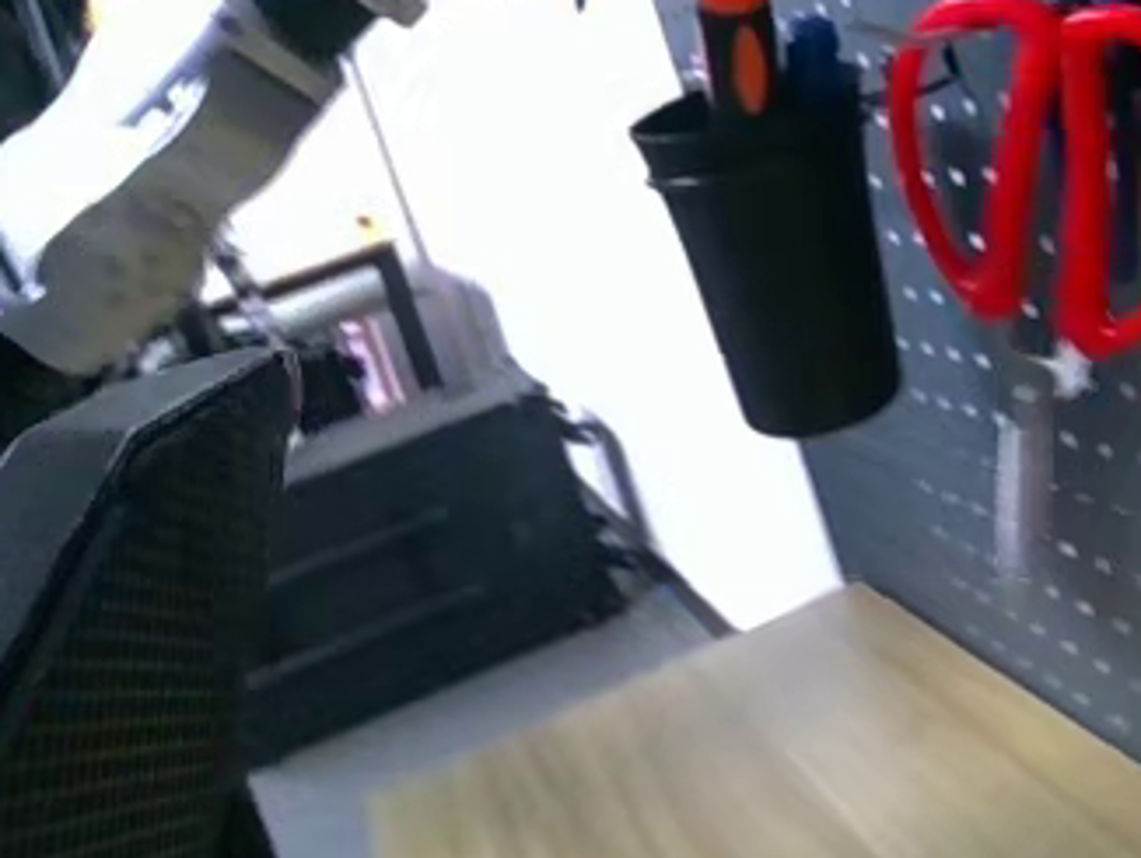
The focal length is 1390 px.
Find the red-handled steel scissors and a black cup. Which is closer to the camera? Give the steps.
Red-handled steel scissors: pixel (1062, 43), depth ≈ 30.2 cm
Black cup: pixel (768, 194), depth ≈ 43.6 cm
Comparison: 30.2 < 43.6
Closer to the camera: red-handled steel scissors
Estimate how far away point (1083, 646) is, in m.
0.529
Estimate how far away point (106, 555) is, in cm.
6.9
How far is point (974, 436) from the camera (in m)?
0.553
